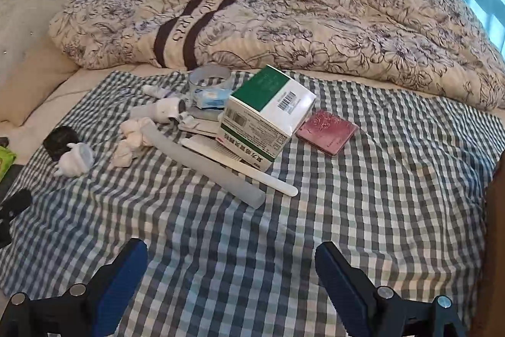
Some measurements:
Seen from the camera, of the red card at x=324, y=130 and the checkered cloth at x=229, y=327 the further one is the red card.
